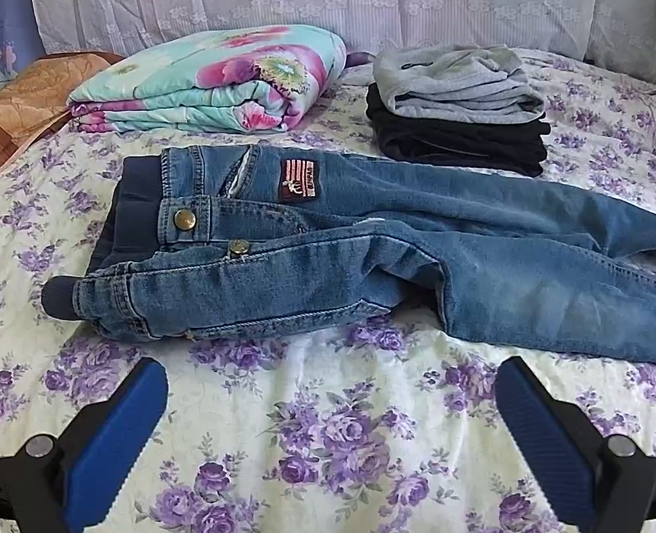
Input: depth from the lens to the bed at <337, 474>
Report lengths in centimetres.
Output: I'd say 18.4 cm.
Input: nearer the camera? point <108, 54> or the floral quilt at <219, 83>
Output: The floral quilt at <219, 83> is nearer.
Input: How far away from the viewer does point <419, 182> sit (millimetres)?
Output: Somewhere near 387 mm.
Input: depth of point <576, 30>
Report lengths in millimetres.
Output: I'd say 658 mm.
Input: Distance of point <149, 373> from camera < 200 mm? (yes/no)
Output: Yes
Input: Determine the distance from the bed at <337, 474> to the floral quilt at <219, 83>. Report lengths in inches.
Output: About 21.0 in, straight-line.
